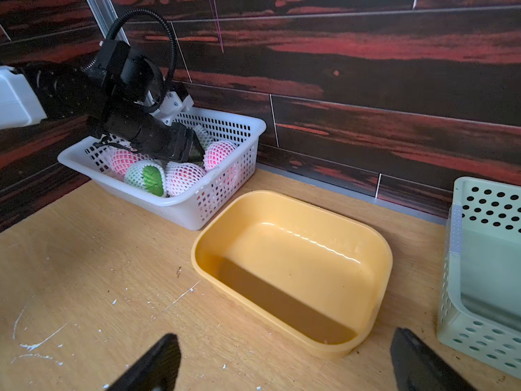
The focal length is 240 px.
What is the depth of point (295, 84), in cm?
41.4
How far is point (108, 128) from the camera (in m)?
0.362
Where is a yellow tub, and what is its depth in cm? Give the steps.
Location: (382, 262)
Endpoints: (260, 319), (332, 212)
Span in the image = √((332 − 260)² + (319 − 212)²) = 129 px
Physical span ≈ 16.6 cm
Depth = focal length × physical span / span in the image = 240 × 16.6 / 129 = 30.9 cm
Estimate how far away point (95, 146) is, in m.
0.508
